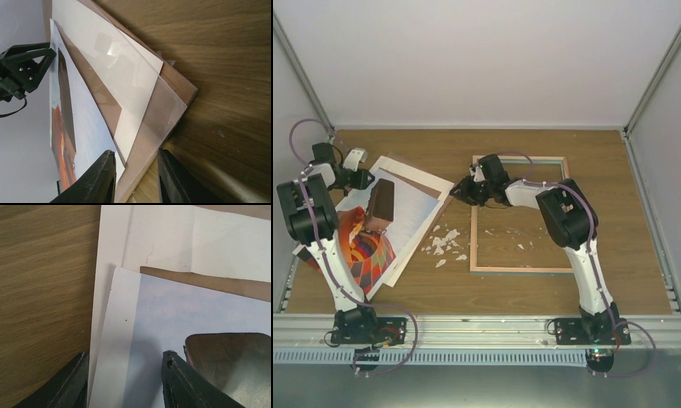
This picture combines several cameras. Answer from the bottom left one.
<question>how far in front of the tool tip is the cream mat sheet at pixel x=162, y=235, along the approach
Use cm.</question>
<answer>6 cm</answer>
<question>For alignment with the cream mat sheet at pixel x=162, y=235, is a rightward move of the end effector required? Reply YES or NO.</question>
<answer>YES</answer>
